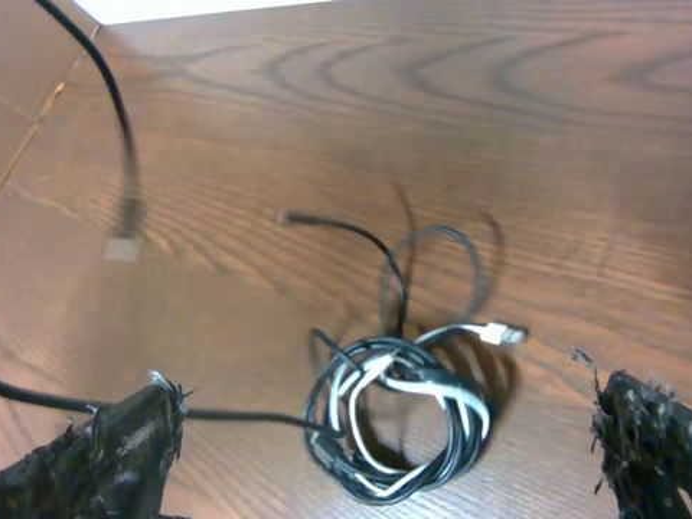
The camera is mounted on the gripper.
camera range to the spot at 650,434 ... 7.1 centimetres
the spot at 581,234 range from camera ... 31.7 centimetres
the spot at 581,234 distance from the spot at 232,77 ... 47.3 centimetres
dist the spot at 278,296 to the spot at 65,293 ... 34.4 centimetres
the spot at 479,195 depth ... 36.7 centimetres
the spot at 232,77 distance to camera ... 60.4 centimetres
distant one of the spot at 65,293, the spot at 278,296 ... The spot at 65,293
